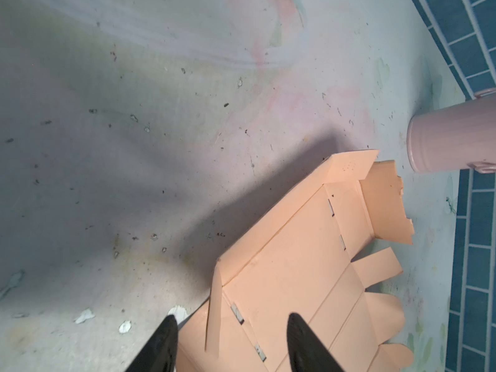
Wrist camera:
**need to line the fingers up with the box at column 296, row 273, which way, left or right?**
right

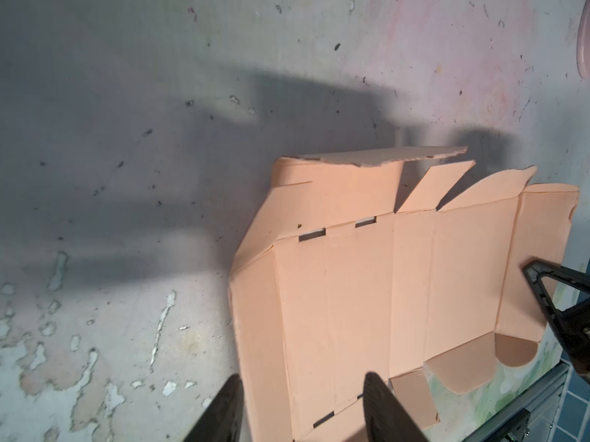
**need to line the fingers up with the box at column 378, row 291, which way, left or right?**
right

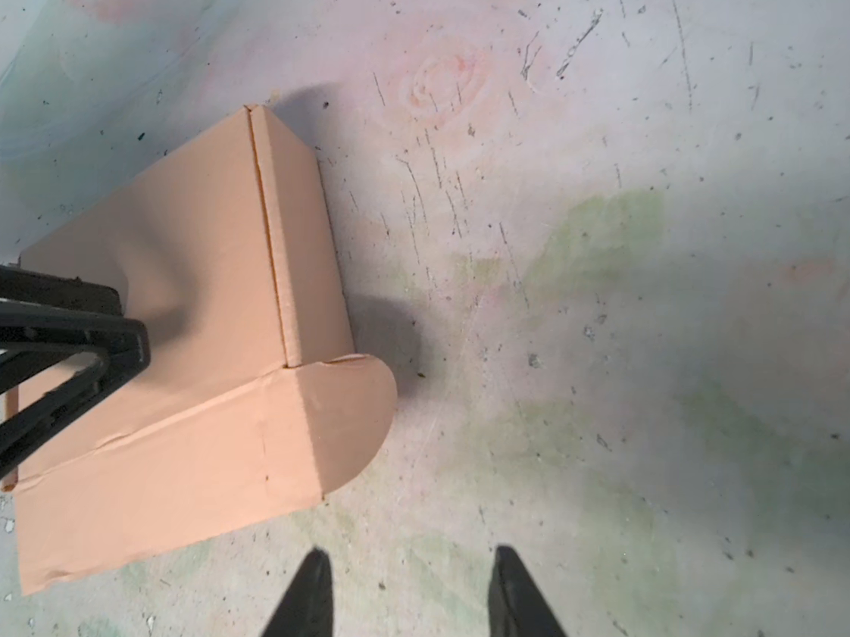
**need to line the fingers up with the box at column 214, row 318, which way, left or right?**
left

